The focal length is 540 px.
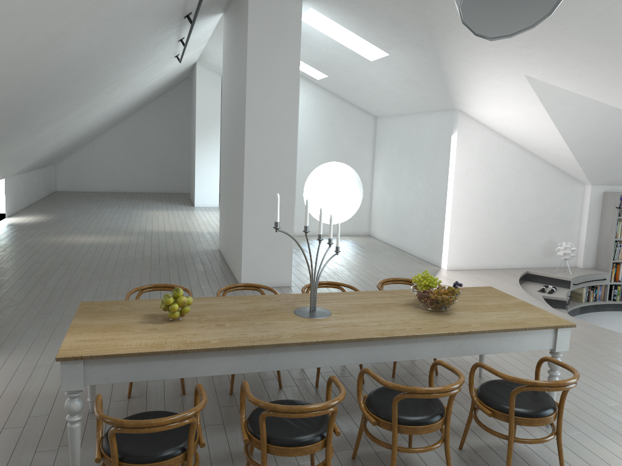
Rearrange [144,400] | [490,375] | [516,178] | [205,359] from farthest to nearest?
[516,178]
[490,375]
[144,400]
[205,359]

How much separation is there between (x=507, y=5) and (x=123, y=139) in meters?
19.6

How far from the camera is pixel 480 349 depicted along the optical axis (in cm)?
363

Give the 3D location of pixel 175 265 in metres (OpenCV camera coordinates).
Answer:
(-2.11, 0.76, 8.42)

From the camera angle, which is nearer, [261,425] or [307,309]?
[261,425]

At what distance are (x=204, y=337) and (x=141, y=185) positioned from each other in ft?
55.7

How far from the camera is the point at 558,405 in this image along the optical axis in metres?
3.33

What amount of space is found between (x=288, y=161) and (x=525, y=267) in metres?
4.82

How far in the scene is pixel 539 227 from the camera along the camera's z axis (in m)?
9.29

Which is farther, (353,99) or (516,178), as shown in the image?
(353,99)

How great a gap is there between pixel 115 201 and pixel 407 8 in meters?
12.6

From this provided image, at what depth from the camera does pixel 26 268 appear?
7846mm

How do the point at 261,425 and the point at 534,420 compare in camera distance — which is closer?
the point at 261,425

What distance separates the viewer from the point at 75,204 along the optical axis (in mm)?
15273

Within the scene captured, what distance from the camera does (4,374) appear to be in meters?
4.40

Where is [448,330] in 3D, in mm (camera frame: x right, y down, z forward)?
(904, 746, 3536)

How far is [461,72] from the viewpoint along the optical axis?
698 centimetres

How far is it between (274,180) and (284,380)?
329cm

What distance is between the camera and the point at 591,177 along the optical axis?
29.6 ft

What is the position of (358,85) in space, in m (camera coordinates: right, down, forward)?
(0.86, -2.41, 9.87)

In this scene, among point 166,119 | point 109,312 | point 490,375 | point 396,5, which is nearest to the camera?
point 109,312

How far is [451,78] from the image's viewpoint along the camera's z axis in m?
7.35

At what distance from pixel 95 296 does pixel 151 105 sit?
1356cm
